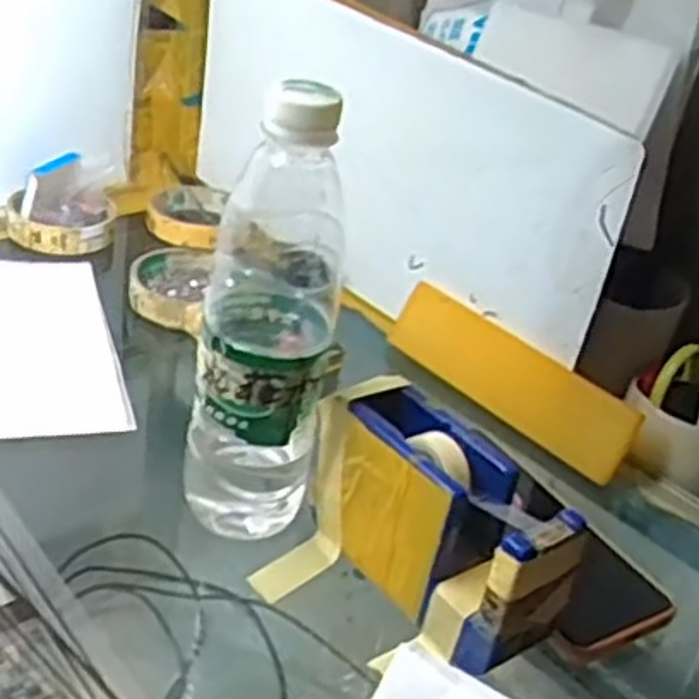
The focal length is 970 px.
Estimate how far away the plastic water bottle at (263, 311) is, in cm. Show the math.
Endpoints: (300, 80), (245, 540)
True span ≈ 22.0 cm
Apparent span = √((300 − 245)² + (540 − 80)²) = 463 px
Distance = focal length × true span / apparent span = 970 × 22.0 / 463 = 46.1 cm
